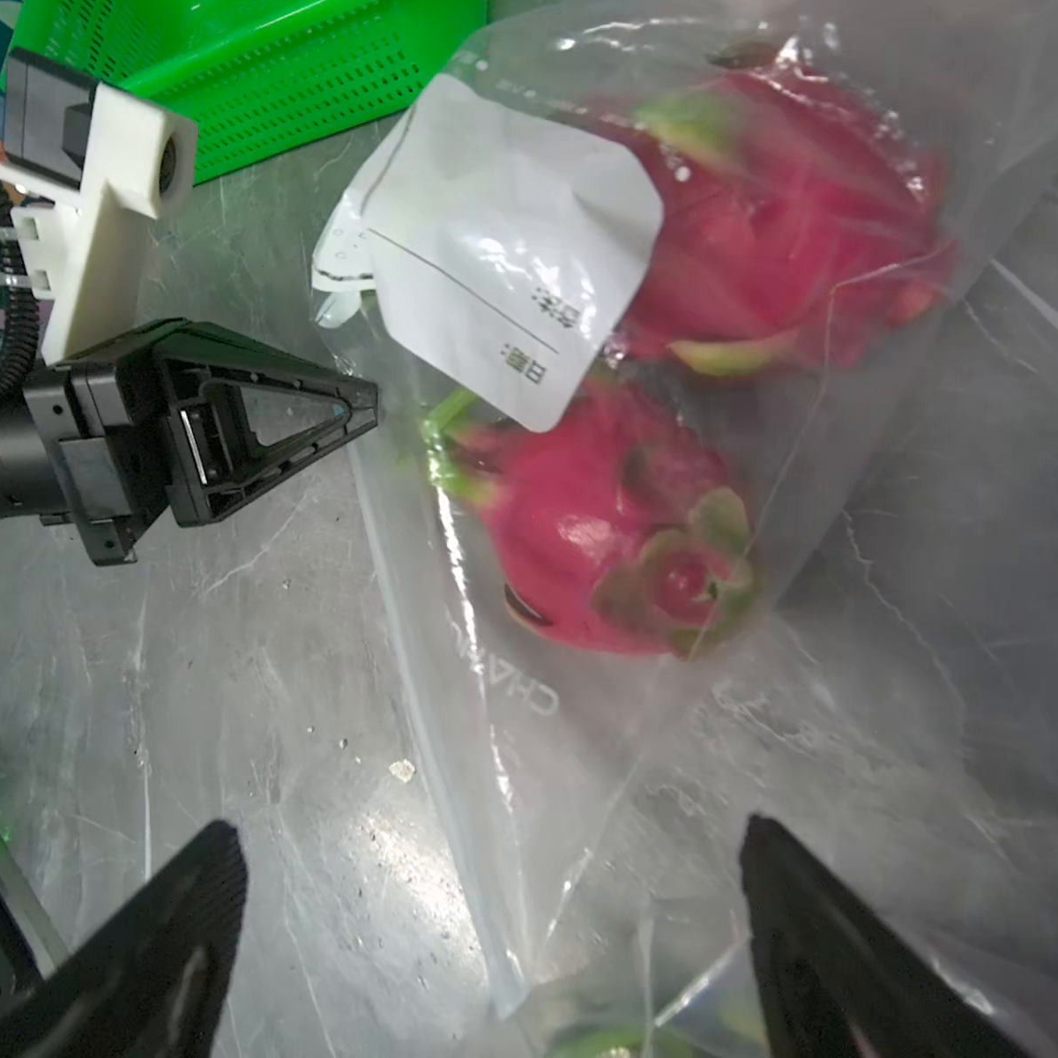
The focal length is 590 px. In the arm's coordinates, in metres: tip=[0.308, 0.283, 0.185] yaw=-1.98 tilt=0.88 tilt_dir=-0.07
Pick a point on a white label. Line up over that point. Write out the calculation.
White label: at (498, 248)
Spot straight below the gripper: (632, 789)
Gap right in the picture ≈ -0.008 m
Gap up in the picture ≈ 0.146 m
Picture right, in the arm's axes = (cos(yaw), sin(yaw)) = (cos(-1.98), sin(-1.98)) = (-0.398, -0.917)
Picture up, in the arm's axes = (-sin(yaw), cos(yaw)) = (0.917, -0.398)
Move = gap right × picture right + gap up × picture up = -0.008 × (-0.398, -0.917) + 0.146 × (0.917, -0.398) = (0.137, -0.051) m
New position = tip + move = (0.308, 0.283) + (0.137, -0.051) = (0.445, 0.232) m
Distance to move = √(0.137² + (-0.051)²) = 0.146 m
Lined up to begin with (within 0.02 m)? 0.146 ≥ 0.02, so no
